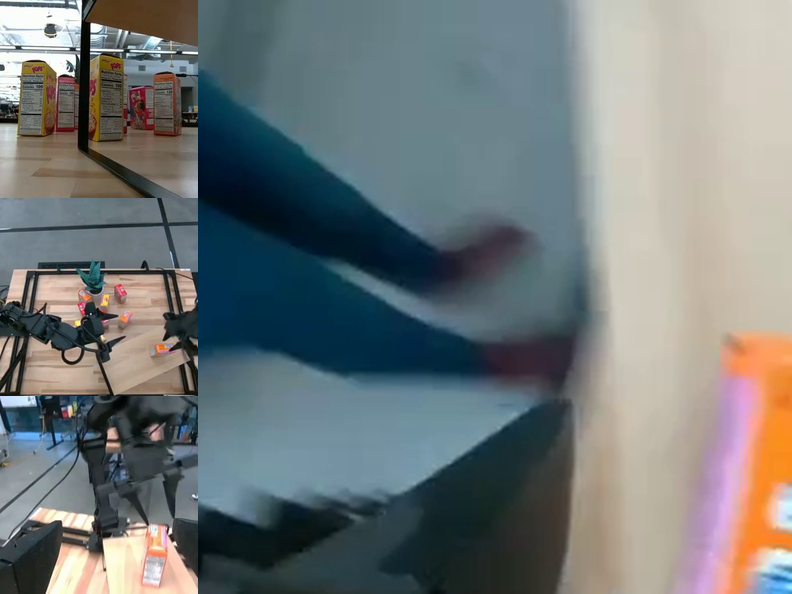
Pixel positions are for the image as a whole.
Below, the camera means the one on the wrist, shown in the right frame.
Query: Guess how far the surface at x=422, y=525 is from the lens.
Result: Looks like 7.0 centimetres.
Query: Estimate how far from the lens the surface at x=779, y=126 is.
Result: Close to 28.7 centimetres.
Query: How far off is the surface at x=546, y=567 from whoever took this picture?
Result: Close to 9.0 centimetres.
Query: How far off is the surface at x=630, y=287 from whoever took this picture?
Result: I'd say 30.8 centimetres.
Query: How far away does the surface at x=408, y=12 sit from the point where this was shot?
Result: Its depth is about 185.8 centimetres.
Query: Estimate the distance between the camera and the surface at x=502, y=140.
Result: Approximately 163.2 centimetres.
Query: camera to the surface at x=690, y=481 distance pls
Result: Approximately 27.9 centimetres.
